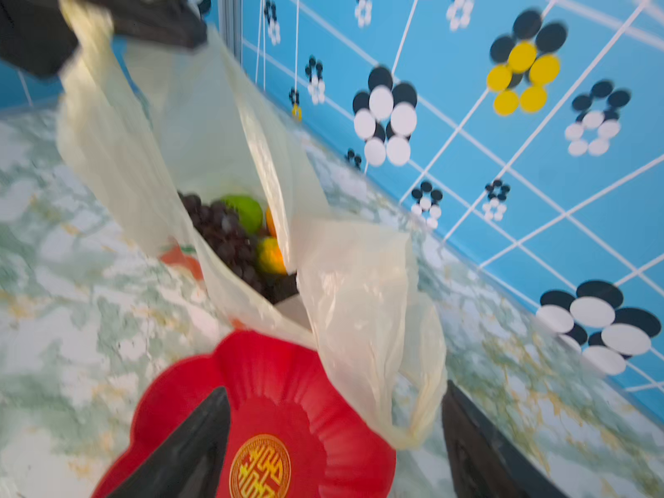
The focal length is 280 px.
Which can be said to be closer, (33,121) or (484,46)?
(484,46)

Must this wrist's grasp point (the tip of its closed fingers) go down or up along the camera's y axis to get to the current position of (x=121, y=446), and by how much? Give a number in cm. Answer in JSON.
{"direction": "down", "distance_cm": 12.8}

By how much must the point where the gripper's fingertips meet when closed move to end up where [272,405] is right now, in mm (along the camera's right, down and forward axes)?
(-67, 119, 225)

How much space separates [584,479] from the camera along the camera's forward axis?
1.172ft

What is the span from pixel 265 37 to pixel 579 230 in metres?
0.73

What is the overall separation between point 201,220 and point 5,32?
0.646 ft

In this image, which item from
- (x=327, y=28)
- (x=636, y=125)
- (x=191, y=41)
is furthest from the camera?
(x=327, y=28)

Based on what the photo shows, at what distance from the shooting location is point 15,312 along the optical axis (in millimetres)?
311

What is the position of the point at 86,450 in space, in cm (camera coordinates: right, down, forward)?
(-22.8, 17.4, 26.5)

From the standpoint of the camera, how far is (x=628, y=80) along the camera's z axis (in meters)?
0.32

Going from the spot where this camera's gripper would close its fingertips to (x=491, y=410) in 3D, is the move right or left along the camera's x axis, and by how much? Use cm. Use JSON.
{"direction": "right", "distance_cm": 21.6}

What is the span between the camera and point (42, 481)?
249 millimetres

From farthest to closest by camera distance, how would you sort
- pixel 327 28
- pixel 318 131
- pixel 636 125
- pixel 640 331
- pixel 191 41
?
1. pixel 318 131
2. pixel 327 28
3. pixel 640 331
4. pixel 636 125
5. pixel 191 41

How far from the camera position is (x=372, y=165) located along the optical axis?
619 millimetres

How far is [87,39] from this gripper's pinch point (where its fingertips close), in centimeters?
17.1

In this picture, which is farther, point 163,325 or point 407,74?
point 407,74

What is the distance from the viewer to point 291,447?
303 millimetres

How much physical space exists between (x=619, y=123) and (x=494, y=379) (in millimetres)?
357

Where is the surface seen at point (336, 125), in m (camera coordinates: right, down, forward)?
(0.013, -0.268, 0.634)

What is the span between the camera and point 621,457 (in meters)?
0.38

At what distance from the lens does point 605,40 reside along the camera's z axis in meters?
0.32

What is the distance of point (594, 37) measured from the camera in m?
0.33

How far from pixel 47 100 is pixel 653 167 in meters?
0.99

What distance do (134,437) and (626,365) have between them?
27.35 inches

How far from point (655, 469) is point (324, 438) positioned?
1.560 ft

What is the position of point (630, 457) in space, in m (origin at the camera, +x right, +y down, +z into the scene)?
(0.416, 0.274, 0.387)

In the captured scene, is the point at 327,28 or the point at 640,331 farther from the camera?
the point at 327,28
